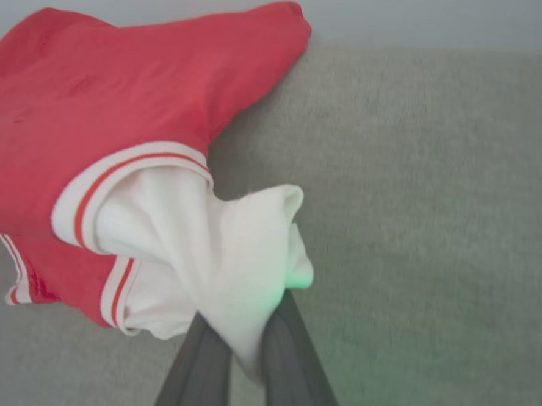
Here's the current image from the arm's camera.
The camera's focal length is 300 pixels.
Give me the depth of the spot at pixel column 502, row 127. 18.7 centimetres.
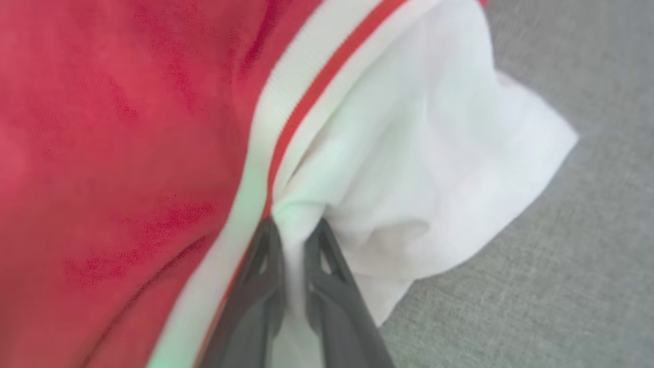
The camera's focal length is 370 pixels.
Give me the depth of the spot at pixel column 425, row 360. 12.5 centimetres.
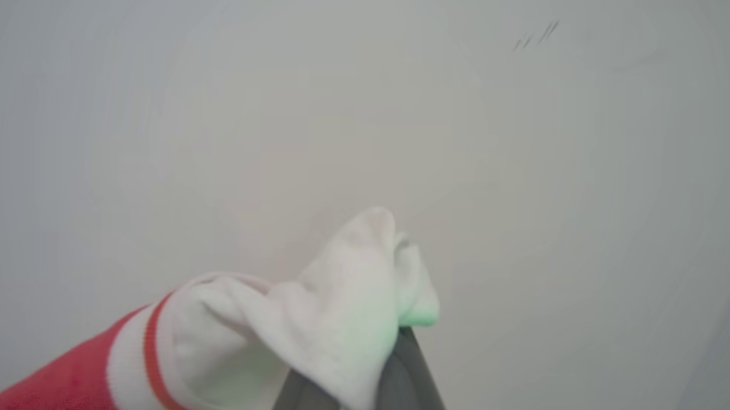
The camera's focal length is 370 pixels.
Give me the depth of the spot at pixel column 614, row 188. 31.6 centimetres.
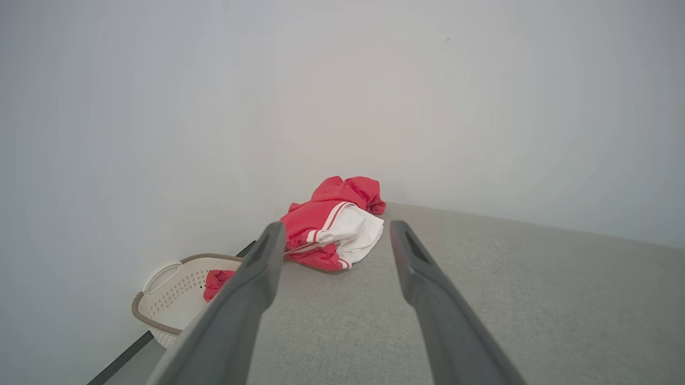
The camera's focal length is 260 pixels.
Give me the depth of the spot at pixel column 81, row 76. 44.4 centimetres.
